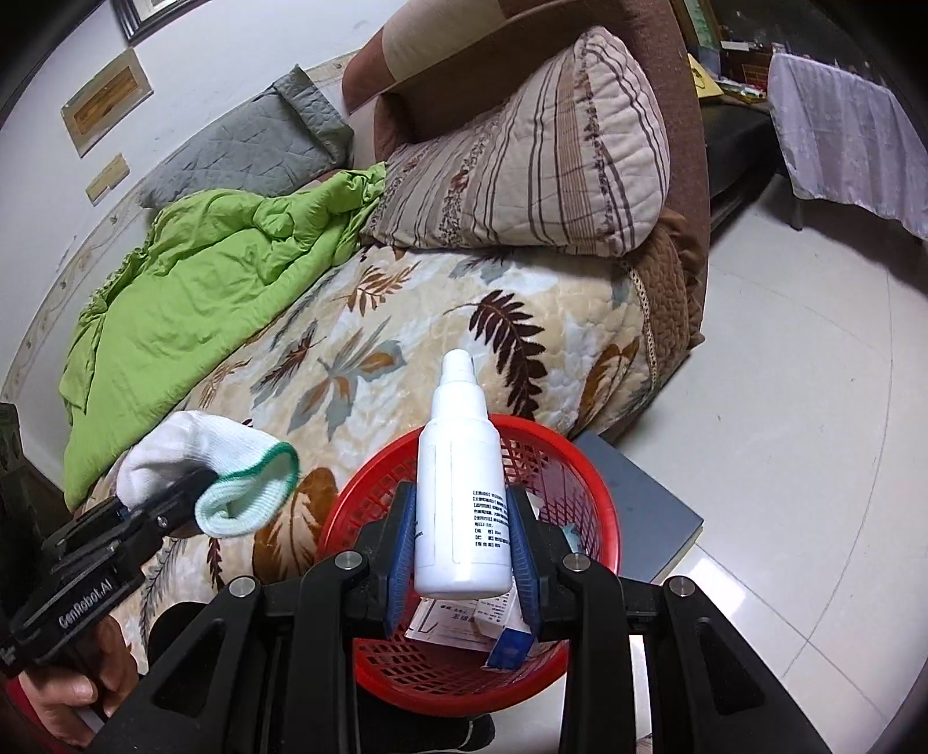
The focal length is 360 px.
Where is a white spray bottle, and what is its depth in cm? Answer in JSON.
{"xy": [462, 522], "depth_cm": 10.0}
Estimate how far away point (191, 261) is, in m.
0.681
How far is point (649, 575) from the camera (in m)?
0.290
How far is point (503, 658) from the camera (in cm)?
20.4
